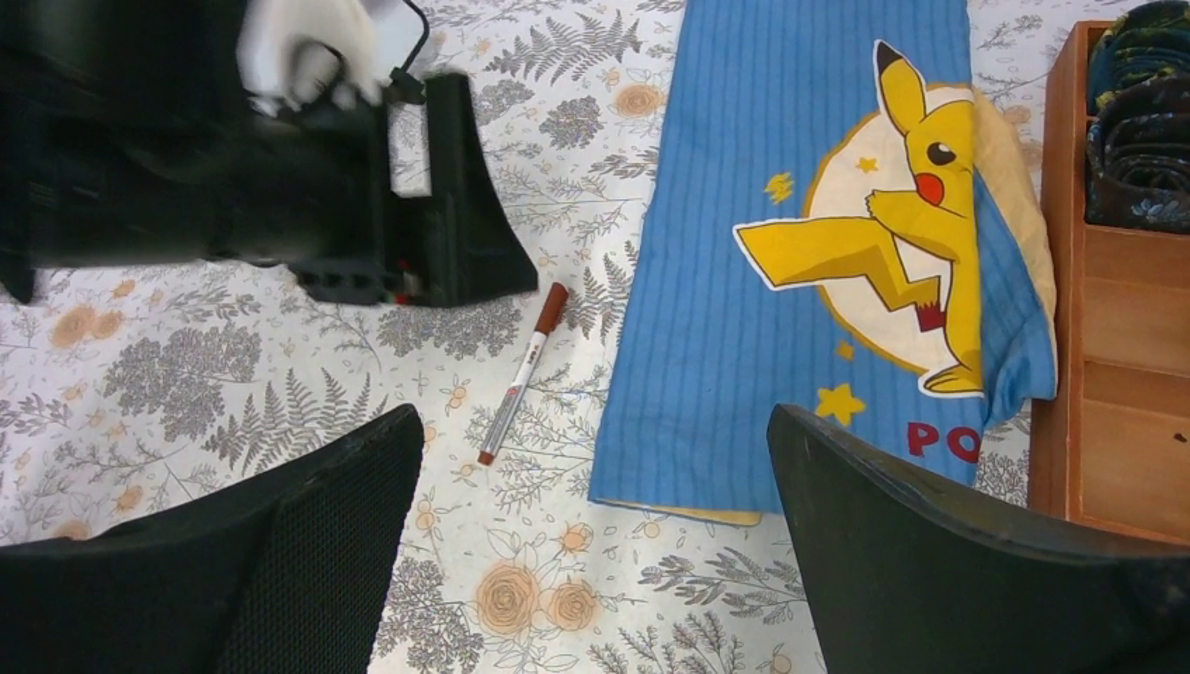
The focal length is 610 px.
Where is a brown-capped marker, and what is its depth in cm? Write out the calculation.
Position in the image: (522, 372)
Edge pixels: (485, 463), (563, 285)
Size in pixels = √((563 − 485)² + (463 − 285)²) = 194 px
Actual size ≈ 13.9 cm
Depth = focal length × actual size ÷ size in pixels = 610 × 13.9 ÷ 194 = 43.7 cm
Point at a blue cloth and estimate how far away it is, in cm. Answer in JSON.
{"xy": [786, 281], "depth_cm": 41.1}
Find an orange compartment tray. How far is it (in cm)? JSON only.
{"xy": [1117, 309], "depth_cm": 36.0}
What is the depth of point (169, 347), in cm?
52.3
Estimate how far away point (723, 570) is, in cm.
34.9
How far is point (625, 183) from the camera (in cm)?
49.2
